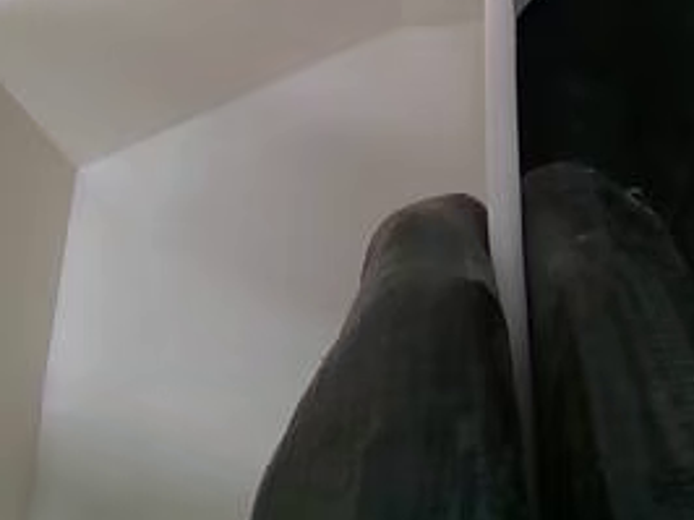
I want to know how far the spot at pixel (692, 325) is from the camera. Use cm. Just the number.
6.9
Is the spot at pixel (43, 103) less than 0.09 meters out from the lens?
no
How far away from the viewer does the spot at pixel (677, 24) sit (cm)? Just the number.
13.0
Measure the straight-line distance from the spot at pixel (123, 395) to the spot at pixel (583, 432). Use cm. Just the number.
8.0
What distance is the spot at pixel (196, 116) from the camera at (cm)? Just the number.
14.4
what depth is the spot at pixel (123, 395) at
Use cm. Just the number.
13.2
